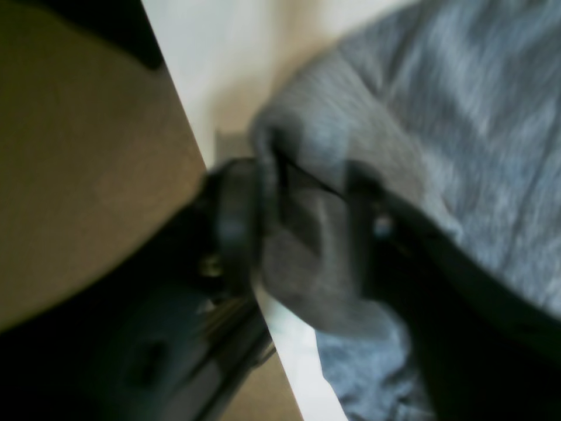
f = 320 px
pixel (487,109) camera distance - 140 mm.
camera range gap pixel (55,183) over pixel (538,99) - 1073 mm.
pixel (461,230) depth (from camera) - 150 mm.
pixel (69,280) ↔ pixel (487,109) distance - 1417 mm.
